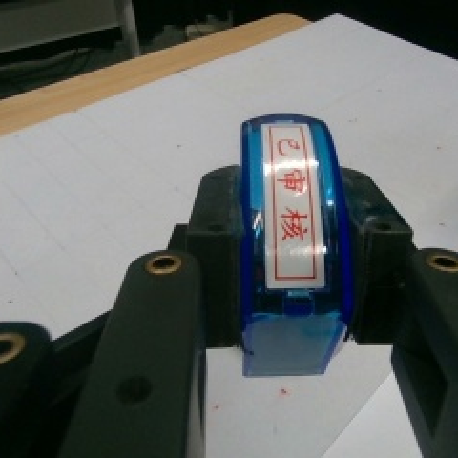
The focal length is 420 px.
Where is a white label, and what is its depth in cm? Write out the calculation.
Position in the image: (292, 222)
Edges: (265, 206), (319, 205)
Span in the image = √((319 - 265)² + (206 - 205)²) = 54 px
Real span ≈ 1.1 cm
Depth = focal length · real span / span in the image = 420 · 1.1 / 54 = 8.6 cm
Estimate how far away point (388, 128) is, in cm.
38.7
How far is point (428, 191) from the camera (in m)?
0.326
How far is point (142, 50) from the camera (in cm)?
180.5
